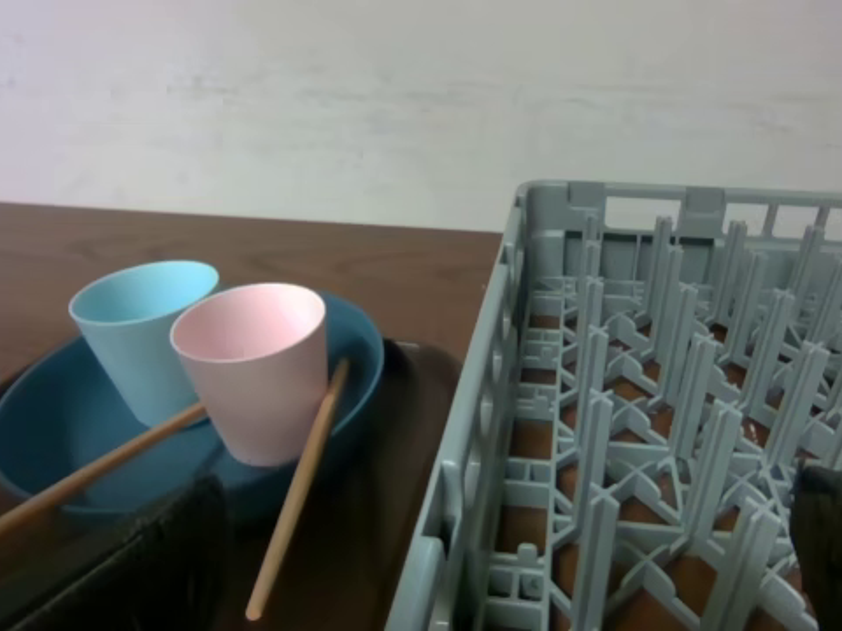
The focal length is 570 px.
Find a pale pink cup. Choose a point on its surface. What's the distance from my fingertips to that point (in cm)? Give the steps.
Where the fingertips would meet: at (496, 522), depth ≈ 9.5 cm
Pale pink cup: at (248, 335), depth ≈ 32.7 cm
Ahead = object depth - fingertip depth = 32.7 - 9.5 = 23.2 cm
Right of the fingertips ≈ -14.4 cm
Down from the fingertips ≈ -2.2 cm
Total distance = √(ahead² + right² + down²) = √(23.2² + (-14.4)² + (-2.2)²) = 27.4 cm
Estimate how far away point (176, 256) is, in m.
0.57
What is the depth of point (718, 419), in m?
0.24
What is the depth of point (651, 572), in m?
0.25
